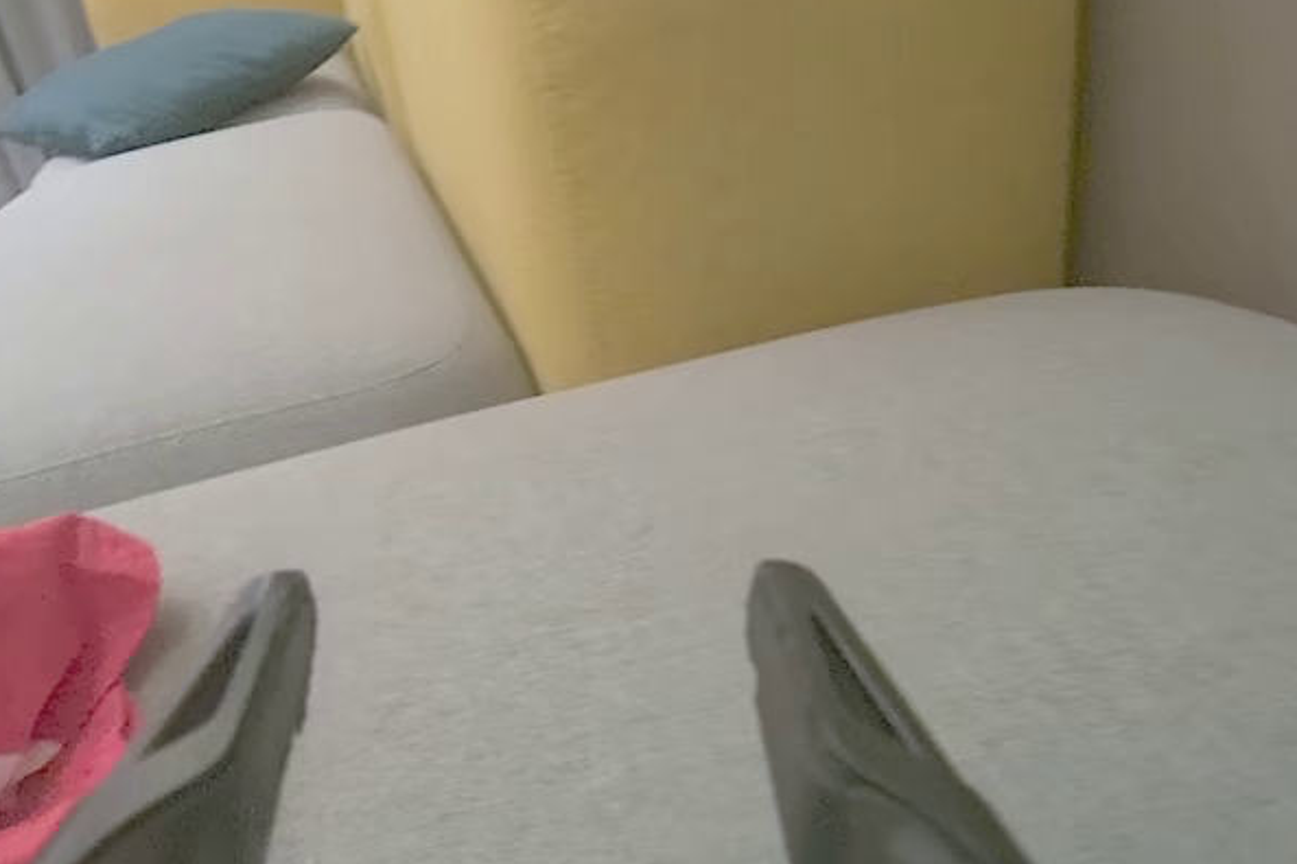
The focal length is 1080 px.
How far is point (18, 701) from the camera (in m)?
0.27
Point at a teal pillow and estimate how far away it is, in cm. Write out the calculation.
Pixel: (149, 92)
Endpoints: (22, 141), (338, 18)
Apparent size = √((338 - 22)² + (141 - 18)²) = 339 px
Real size ≈ 53.6 cm
Distance = focal length × real size / apparent size = 1080 × 53.6 / 339 = 170.8 cm
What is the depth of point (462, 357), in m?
0.68
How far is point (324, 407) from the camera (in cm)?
64.1
